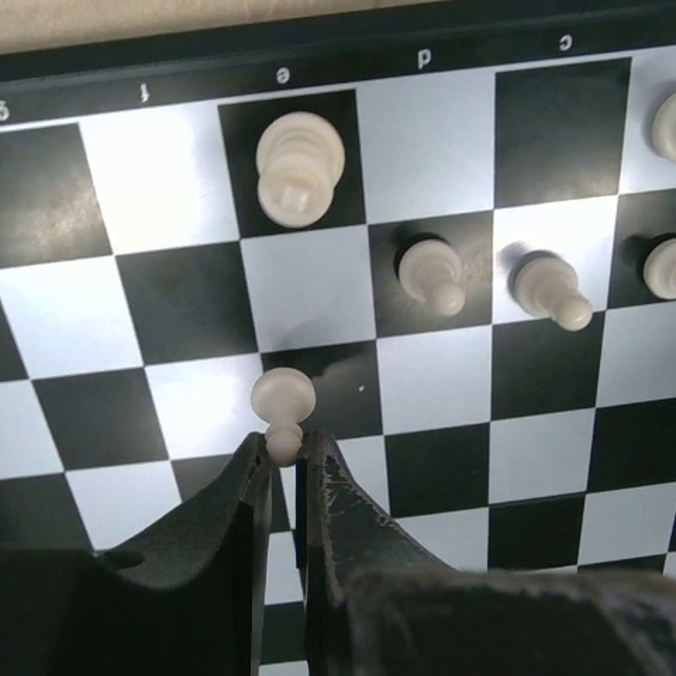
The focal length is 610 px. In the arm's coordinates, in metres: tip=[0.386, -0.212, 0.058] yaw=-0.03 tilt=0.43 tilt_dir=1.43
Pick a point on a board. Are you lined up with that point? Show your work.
Board: pixel (59, 295)
Where the gripper would land: (295, 398)
Error right in the picture ≈ -0.059 m
Error up in the picture ≈ 0.032 m
Picture right, in the arm's axes = (cos(yaw), sin(yaw)) = (cos(-0.03), sin(-0.03)) = (1.000, -0.030)
Picture up, in the arm's axes = (-sin(yaw), cos(yaw)) = (0.030, 1.000)
Move = error right × picture right + error up × picture up = -0.059 × (1.000, -0.030) + 0.032 × (0.030, 1.000) = (-0.058, 0.034) m
Target = tip + move = (0.386, -0.212) + (-0.058, 0.034) = (0.328, -0.178) m
Distance to move = √((-0.058)² + 0.034²) = 0.067 m
Lined up (within 0.02 m)? 0.067 ≥ 0.02, so no
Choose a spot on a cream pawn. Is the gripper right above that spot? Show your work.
Cream pawn: pixel (282, 397)
Where the gripper would land: (295, 398)
Error right in the picture ≈ -0.003 m
Error up in the picture ≈ 0.013 m
Picture right, in the arm's axes = (cos(yaw), sin(yaw)) = (cos(-0.03), sin(-0.03)) = (1.000, -0.030)
Picture up, in the arm's axes = (-sin(yaw), cos(yaw)) = (0.030, 1.000)
Move = error right × picture right + error up × picture up = -0.003 × (1.000, -0.030) + 0.013 × (0.030, 1.000) = (-0.003, 0.013) m
Target = tip + move = (0.386, -0.212) + (-0.003, 0.013) = (0.383, -0.199) m
Distance to move = √((-0.003)² + 0.013²) = 0.013 m
Lined up (within 0.02 m)? 0.013 < 0.02, so yes
